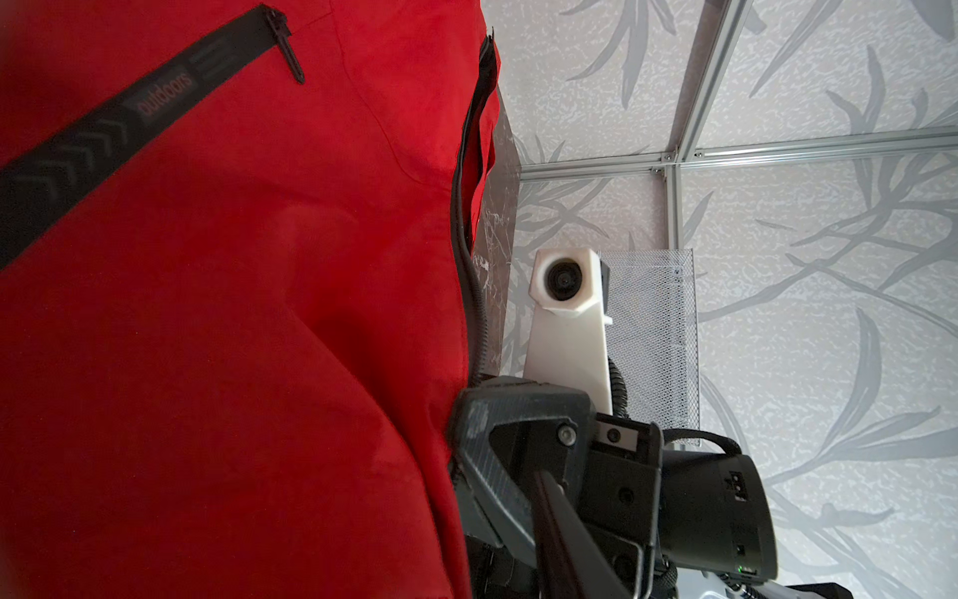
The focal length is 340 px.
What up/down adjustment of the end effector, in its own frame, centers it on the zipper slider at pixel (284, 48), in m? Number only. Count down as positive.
-0.120
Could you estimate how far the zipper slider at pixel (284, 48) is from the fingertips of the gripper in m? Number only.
0.229
